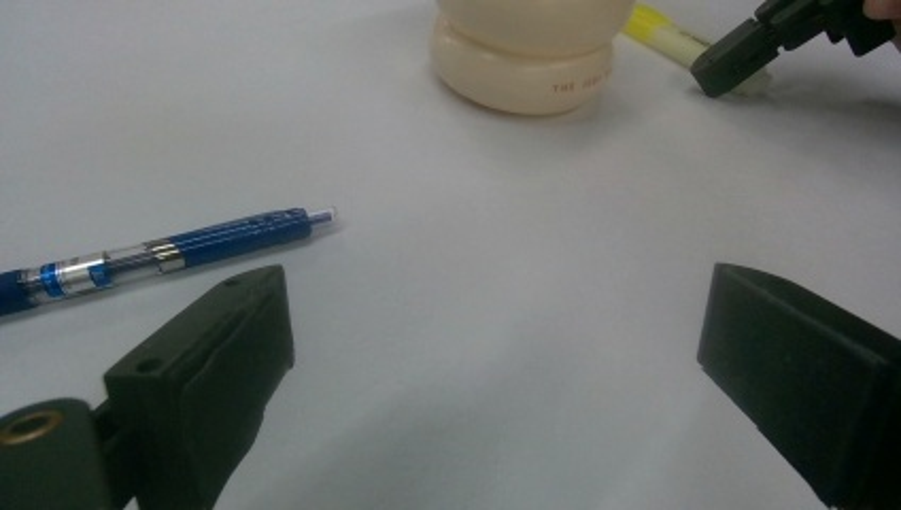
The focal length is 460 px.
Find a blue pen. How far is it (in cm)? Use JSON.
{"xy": [160, 256], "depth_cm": 15.3}
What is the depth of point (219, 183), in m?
0.191
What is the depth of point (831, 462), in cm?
6.5
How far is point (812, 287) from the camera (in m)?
0.182
